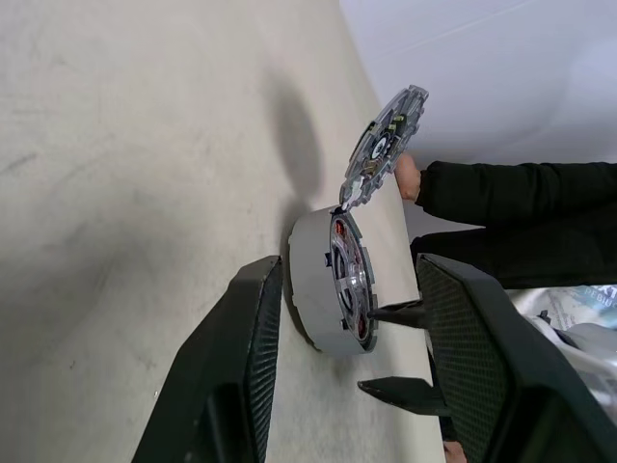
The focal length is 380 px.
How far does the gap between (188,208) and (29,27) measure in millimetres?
68

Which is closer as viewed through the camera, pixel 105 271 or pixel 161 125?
pixel 105 271

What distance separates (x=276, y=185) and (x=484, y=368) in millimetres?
167

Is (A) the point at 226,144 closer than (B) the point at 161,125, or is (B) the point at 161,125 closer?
(B) the point at 161,125

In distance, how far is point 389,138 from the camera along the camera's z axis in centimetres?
22.5

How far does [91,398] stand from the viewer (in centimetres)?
8.9

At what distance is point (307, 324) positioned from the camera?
0.645ft

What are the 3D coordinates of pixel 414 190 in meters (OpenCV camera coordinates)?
(0.240, -0.094, 0.879)

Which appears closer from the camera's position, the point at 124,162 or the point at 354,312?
the point at 124,162

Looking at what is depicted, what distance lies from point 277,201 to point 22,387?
152mm

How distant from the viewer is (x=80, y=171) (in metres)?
0.102

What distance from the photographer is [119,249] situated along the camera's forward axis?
0.349 ft

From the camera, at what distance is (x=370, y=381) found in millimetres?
235

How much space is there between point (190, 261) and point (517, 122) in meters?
0.960

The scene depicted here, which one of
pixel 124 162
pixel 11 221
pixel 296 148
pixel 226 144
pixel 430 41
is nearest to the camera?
pixel 11 221

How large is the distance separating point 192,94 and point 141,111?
0.037 m

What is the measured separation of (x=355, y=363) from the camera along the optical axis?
26.8cm

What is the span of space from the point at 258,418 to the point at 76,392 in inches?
1.88

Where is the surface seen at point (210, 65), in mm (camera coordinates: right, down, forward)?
(-47, -80, 182)

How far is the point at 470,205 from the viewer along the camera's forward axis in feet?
2.874

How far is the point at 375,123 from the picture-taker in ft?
0.703

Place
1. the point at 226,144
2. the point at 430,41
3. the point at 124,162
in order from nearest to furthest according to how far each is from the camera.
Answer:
the point at 124,162 → the point at 226,144 → the point at 430,41

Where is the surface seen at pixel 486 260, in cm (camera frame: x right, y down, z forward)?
(41.2, 6.9, 88.5)
